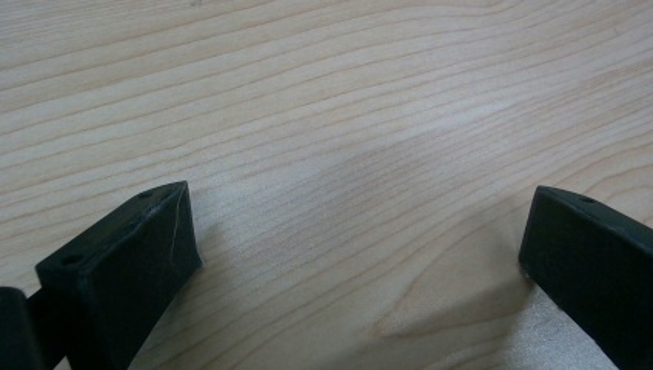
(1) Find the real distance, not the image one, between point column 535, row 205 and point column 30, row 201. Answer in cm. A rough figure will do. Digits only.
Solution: 15
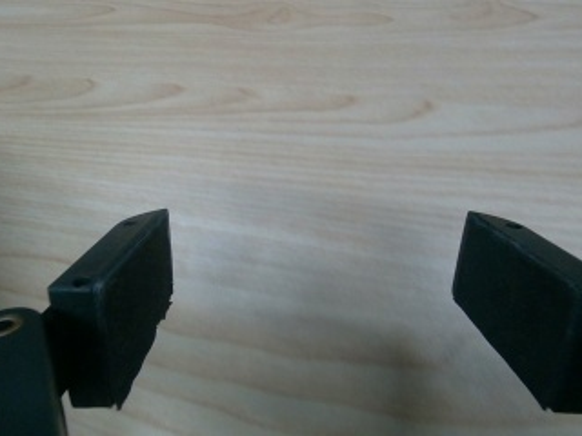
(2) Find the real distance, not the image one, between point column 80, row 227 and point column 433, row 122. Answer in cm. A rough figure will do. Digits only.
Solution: 15
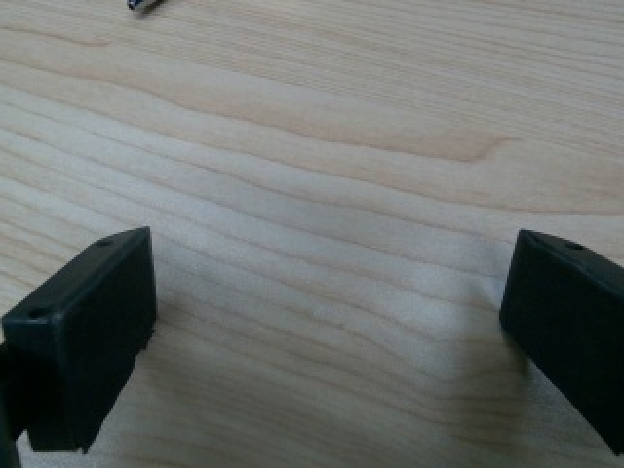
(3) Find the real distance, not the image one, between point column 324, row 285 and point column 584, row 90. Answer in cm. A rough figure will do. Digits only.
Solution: 11
